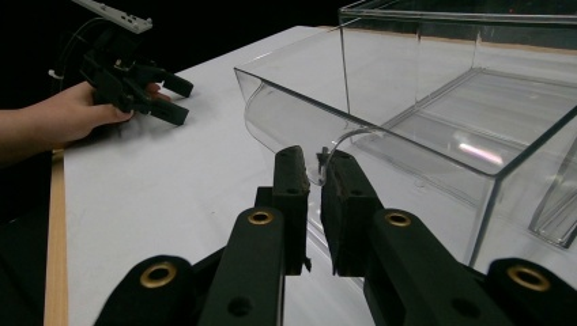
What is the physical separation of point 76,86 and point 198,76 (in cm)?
19.7

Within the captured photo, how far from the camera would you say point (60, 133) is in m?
0.355

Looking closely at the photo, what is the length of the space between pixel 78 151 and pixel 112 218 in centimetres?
17.9

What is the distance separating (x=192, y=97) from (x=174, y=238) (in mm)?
282

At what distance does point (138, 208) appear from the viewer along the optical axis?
0.259 metres

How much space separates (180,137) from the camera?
0.351m

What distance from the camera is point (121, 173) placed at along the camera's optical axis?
31.2cm

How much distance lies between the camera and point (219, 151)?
0.306 metres

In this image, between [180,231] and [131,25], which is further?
[131,25]

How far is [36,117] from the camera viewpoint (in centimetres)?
34.5

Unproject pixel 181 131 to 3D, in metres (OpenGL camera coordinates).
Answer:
(-0.130, 0.039, -0.363)

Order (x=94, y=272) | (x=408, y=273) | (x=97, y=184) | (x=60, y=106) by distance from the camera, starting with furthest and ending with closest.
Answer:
1. (x=60, y=106)
2. (x=97, y=184)
3. (x=94, y=272)
4. (x=408, y=273)

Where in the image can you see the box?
[436,116]

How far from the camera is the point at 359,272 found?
0.083m

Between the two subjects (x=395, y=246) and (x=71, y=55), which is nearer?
(x=395, y=246)

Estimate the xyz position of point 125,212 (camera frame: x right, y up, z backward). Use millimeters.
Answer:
(-142, -44, -258)

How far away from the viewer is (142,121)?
1.348 ft

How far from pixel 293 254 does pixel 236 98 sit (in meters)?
0.357
